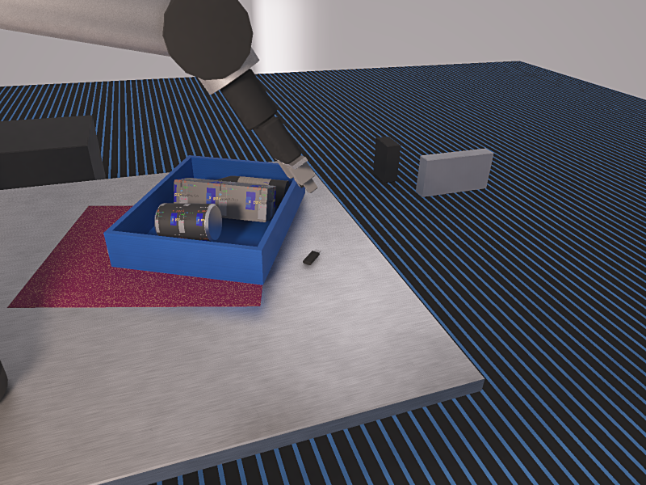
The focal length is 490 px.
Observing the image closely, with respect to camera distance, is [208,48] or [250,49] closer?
[208,48]

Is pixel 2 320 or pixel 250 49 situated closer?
pixel 250 49

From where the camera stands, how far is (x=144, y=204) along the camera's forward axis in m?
1.027

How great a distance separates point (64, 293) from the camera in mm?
872

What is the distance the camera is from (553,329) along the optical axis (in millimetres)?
1842

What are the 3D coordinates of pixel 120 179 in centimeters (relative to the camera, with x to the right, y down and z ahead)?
(-52.9, -16.4, 128.8)

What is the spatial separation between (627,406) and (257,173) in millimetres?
1343

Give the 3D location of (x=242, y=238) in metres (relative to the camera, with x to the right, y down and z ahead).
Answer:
(-0.170, -0.008, 1.042)

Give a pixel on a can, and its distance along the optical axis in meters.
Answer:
[189,221], 0.920 meters

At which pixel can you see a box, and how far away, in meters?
(228,197), 1.054 meters

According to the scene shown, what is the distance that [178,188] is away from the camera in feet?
3.501

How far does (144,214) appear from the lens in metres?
1.028

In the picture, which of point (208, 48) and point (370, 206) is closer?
point (208, 48)

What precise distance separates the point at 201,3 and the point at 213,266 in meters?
0.475

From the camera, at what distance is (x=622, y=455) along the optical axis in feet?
4.551

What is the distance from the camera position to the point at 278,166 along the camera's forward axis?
3.969 ft

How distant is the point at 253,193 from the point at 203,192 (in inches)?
4.38

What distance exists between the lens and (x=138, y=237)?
2.949ft

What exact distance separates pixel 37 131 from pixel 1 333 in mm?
2055
